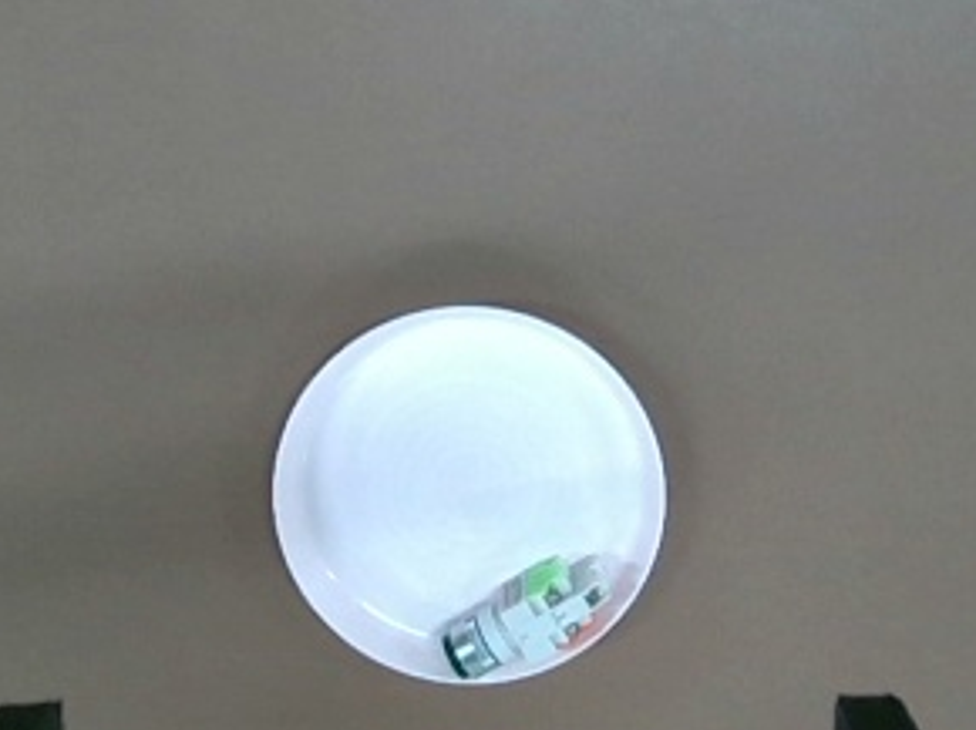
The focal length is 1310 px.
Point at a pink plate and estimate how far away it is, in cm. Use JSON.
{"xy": [449, 462], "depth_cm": 62.2}
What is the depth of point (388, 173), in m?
0.61
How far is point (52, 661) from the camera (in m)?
0.64
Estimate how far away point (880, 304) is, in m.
0.61
